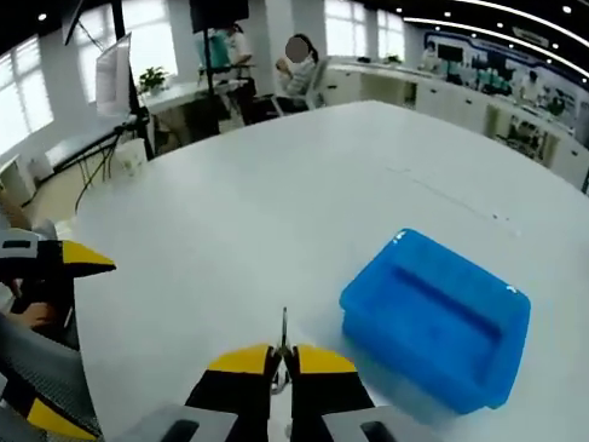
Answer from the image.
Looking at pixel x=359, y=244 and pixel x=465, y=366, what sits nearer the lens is pixel x=465, y=366.
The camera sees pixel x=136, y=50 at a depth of 107.2 inches.
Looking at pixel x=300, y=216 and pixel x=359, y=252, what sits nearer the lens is pixel x=359, y=252.
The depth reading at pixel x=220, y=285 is 10.3 inches.
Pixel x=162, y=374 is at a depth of 7.0 inches.
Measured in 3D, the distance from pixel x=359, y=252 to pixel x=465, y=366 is 7.0 inches.
